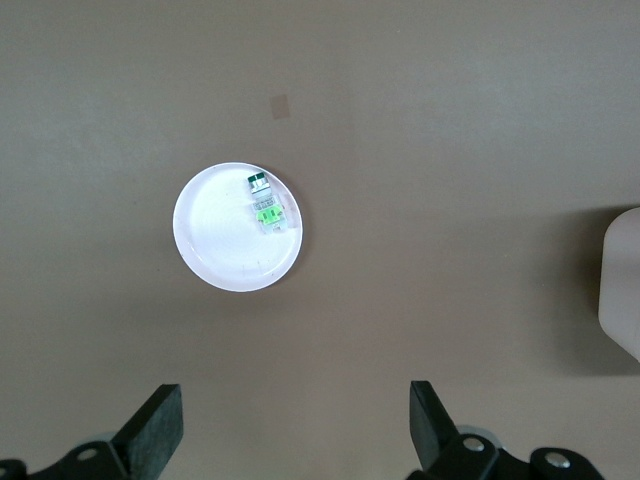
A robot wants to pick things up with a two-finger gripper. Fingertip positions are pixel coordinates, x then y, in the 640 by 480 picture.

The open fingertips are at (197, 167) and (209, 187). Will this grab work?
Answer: Yes

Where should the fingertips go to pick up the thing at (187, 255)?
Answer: [[263, 267], [276, 287]]

